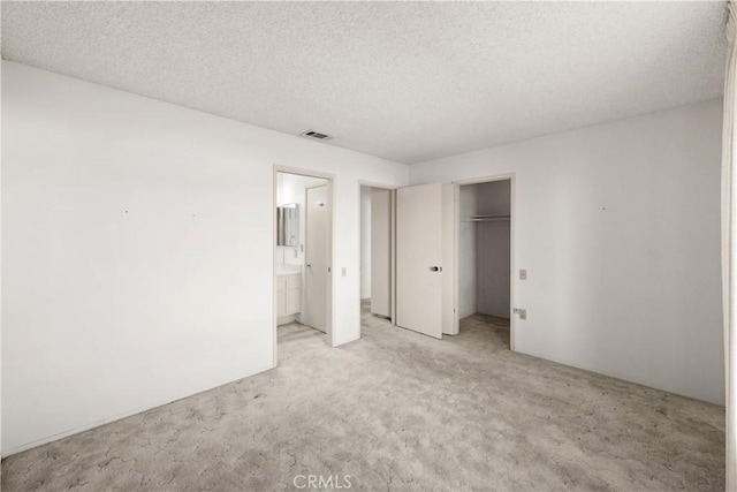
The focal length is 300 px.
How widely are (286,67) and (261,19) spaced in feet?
1.48

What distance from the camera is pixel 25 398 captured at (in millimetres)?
2010

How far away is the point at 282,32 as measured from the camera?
170 cm

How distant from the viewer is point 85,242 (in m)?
2.20

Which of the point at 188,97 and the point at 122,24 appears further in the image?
the point at 188,97

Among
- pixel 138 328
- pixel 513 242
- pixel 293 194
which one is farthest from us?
pixel 293 194

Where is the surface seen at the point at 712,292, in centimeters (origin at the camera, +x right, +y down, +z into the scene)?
(286, 38, 252)

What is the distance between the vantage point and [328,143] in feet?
12.0

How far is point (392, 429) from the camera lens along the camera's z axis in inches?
86.4

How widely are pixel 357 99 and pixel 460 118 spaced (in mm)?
1055

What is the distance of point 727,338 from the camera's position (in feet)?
4.88

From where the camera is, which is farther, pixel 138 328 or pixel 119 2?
pixel 138 328

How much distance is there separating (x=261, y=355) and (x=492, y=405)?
7.31ft

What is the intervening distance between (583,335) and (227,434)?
345cm

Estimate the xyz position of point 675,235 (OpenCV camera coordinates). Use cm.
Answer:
(272, -9, 269)

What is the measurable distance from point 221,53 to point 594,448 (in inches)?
138

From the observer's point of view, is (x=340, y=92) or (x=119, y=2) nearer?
(x=119, y=2)

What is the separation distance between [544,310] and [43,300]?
447 centimetres

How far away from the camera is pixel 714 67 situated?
6.70 ft

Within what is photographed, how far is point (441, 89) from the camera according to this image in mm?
2352

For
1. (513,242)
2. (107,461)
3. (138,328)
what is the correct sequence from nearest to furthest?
1. (107,461)
2. (138,328)
3. (513,242)

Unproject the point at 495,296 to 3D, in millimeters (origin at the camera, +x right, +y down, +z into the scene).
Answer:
(2252, 897, 5359)

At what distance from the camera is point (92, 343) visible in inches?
87.9
